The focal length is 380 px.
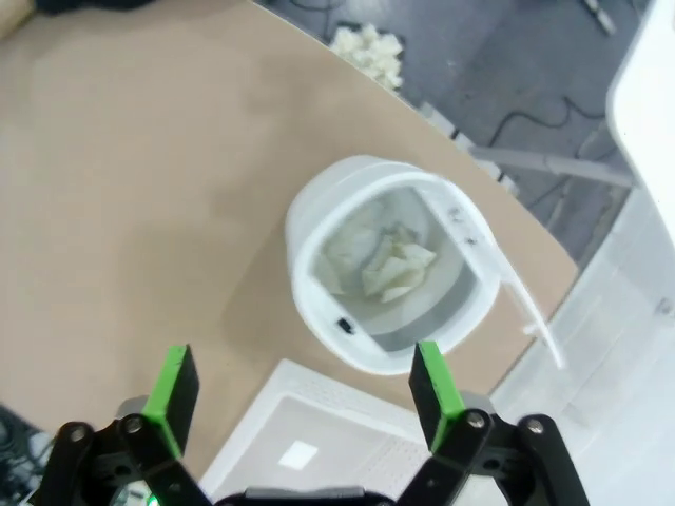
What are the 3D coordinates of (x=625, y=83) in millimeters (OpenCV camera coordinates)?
(378, -234, 362)

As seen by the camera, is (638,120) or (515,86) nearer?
(638,120)

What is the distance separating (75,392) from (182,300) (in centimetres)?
20.8

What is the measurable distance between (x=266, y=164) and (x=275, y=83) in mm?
73

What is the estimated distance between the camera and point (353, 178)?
0.238 m

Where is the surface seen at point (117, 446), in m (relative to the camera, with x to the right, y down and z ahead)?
(-0.059, 0.049, 0.083)

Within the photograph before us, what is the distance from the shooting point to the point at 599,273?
137.2cm

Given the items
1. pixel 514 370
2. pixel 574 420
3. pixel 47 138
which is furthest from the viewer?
pixel 514 370

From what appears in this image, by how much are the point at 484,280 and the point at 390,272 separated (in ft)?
0.349

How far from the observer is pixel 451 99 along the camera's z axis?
1.184 metres

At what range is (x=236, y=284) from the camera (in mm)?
363

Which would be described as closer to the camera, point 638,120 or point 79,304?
point 79,304

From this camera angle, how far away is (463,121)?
1217 millimetres

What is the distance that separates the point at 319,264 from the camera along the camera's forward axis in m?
0.360

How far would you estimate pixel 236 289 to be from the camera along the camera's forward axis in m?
0.365

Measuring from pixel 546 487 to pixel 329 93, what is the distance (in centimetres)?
32.5

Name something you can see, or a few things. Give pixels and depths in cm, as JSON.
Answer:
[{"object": "crumpled paper", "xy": [385, 264], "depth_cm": 34.8}]

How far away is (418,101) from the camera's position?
3.832 feet
